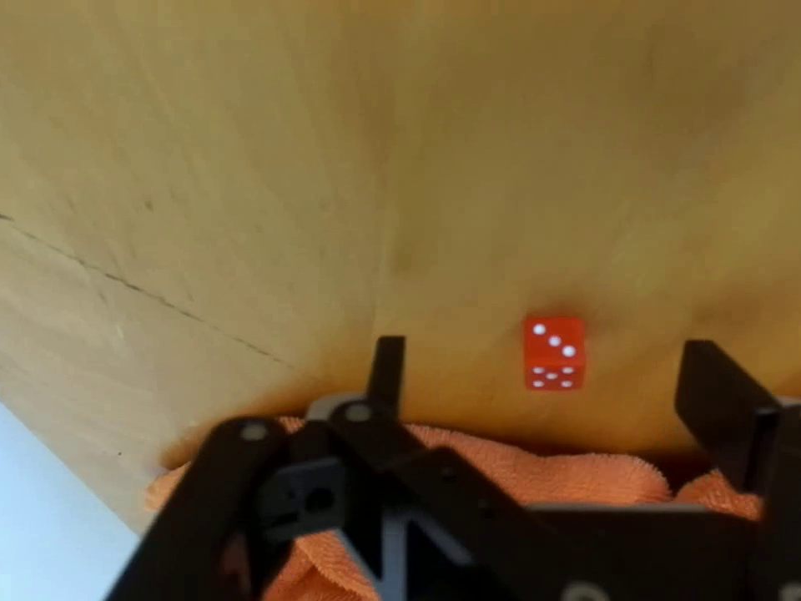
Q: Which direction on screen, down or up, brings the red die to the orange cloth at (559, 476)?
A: down
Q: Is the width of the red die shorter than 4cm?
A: yep
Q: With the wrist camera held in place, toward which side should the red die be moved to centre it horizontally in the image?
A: left
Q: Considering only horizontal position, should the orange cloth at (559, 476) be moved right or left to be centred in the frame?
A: left
